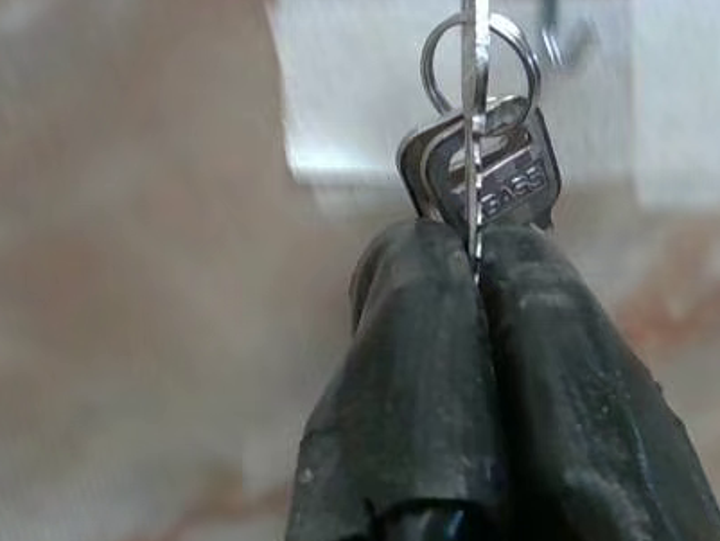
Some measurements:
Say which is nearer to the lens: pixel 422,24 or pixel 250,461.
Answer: pixel 422,24
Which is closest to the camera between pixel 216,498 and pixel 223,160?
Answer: pixel 223,160
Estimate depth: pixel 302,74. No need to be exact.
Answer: 12 cm
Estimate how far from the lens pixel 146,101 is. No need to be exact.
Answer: 11 cm
